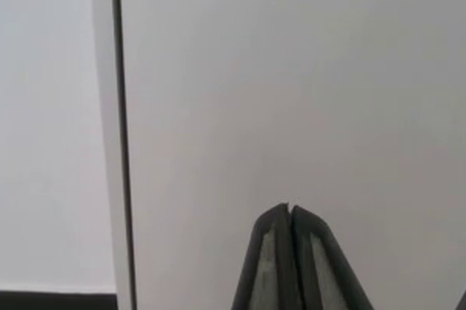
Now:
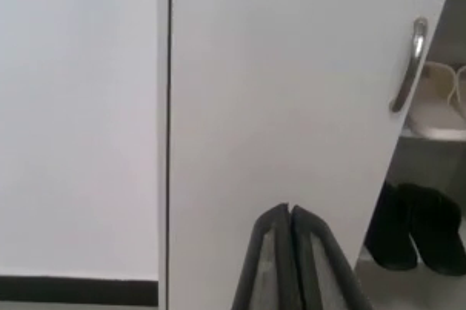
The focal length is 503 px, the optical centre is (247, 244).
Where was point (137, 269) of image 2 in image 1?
[99, 278]
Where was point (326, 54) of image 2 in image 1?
out of view
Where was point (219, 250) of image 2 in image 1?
[218, 242]
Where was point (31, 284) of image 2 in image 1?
out of view
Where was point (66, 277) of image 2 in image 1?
[3, 289]
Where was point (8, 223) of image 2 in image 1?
out of view
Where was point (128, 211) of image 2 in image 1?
[84, 191]
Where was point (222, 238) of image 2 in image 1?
[223, 216]
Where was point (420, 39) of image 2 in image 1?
out of view
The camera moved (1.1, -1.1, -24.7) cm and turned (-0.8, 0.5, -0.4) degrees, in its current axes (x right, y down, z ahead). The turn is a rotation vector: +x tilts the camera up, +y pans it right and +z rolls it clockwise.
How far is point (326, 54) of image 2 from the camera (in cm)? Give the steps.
Same point in image 1: out of view, so can't triangulate
Depth by eye ≈ 37.8 cm
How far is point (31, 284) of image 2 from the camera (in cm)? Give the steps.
Same point in image 1: out of view, so can't triangulate
Depth by eye ≈ 81.1 cm
